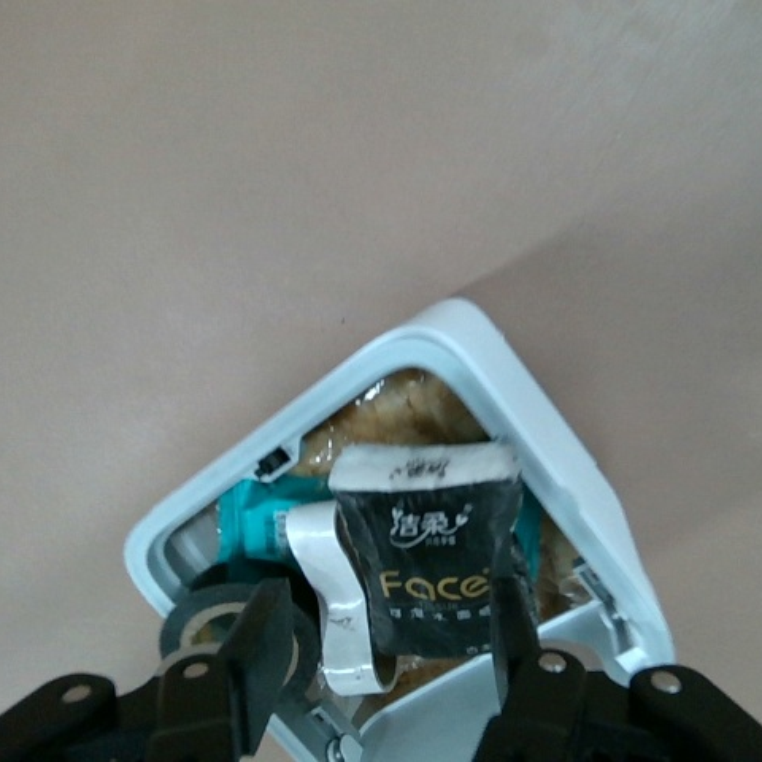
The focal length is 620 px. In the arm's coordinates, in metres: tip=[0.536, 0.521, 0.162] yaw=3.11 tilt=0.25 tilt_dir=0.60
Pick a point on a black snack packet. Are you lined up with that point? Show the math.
Black snack packet: at (434, 556)
Spot straight below the gripper: (396, 588)
Offset right in the image ≈ 0.011 m
Offset up in the image ≈ 0.011 m
Image right, in the arm's axes = (cos(yaw), sin(yaw)) = (cos(3.11), sin(3.11)) = (-1.000, 0.032)
Image up, in the arm's axes = (-sin(yaw), cos(yaw)) = (-0.032, -1.000)
Move = offset right · image right + offset up · image up = 0.011 · (-1.000, 0.032) + 0.011 · (-0.032, -1.000) = (-0.011, -0.011) m
Target = tip + move = (0.536, 0.521) + (-0.011, -0.011) = (0.525, 0.510) m
Distance to move = √((-0.011)² + (-0.011)²) = 0.016 m
Lined up (within 0.02 m)? 0.016 < 0.02, so yes
